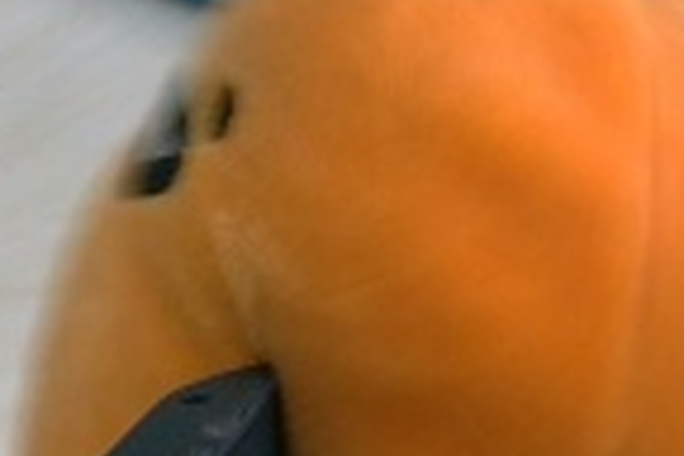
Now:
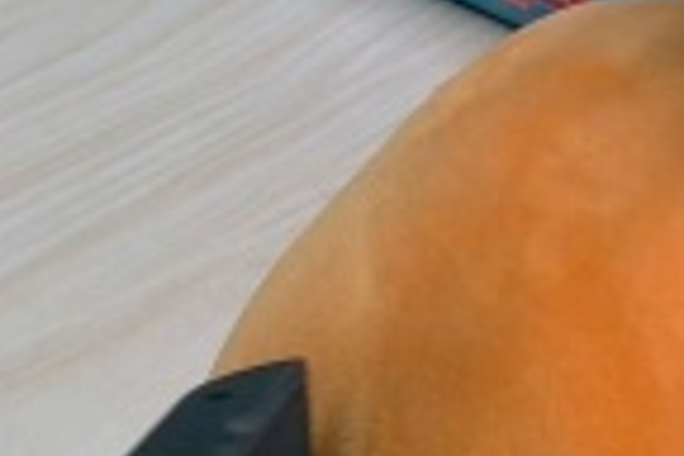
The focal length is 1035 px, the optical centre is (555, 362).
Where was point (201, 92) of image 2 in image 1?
out of view
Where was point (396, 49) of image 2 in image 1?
[136, 53]
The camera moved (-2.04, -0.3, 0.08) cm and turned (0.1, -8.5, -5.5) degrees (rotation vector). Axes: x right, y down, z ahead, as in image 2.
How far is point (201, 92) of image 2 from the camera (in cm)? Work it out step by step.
Same point in image 1: out of view, so can't triangulate
Depth by eye ~ 28.9 cm
